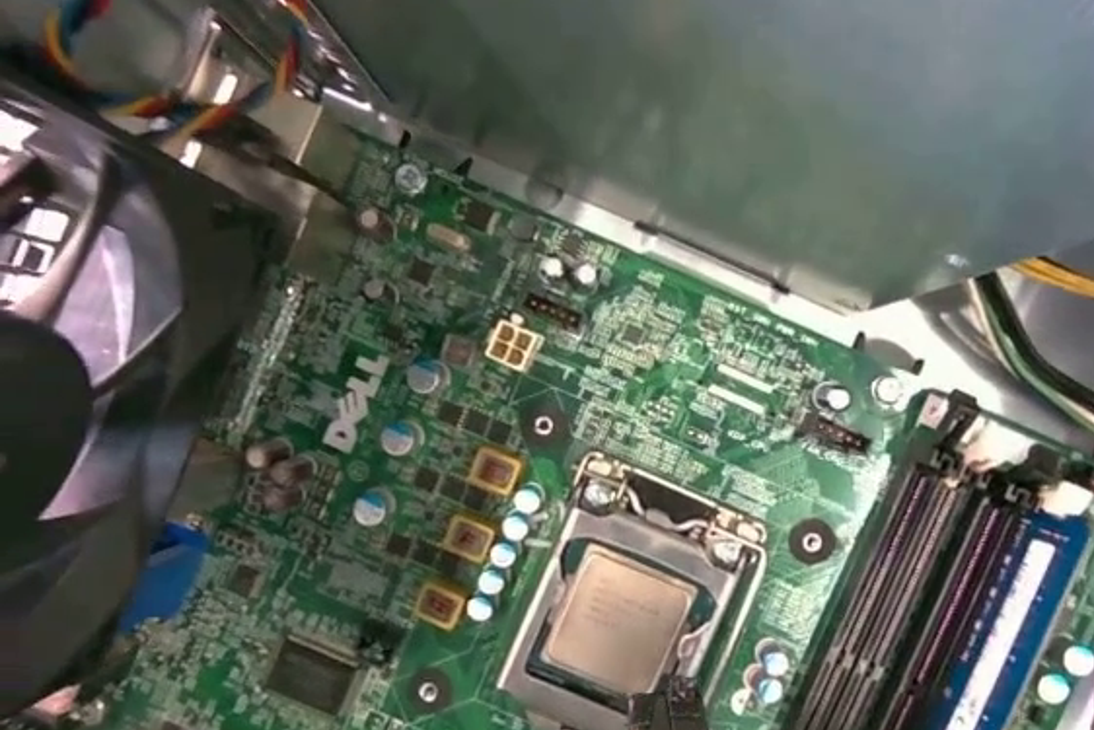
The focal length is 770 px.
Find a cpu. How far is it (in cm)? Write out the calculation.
Location: (618, 620)
Edge pixels: (592, 684), (642, 566)
Size in the image = √((642 − 592)² + (684 − 566)²) = 128 px
Real size ≈ 3.3 cm
Distance = focal length × real size ÷ size in the image = 770 × 3.3 ÷ 128 = 19.9 cm
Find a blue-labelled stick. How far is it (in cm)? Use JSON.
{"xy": [1001, 635], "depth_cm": 18.3}
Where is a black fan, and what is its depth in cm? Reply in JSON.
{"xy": [76, 394], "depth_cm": 10.9}
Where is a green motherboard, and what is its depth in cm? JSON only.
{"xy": [643, 365], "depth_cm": 19.9}
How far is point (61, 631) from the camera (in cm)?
13.3
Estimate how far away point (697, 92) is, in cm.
11.1
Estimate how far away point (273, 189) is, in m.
0.17
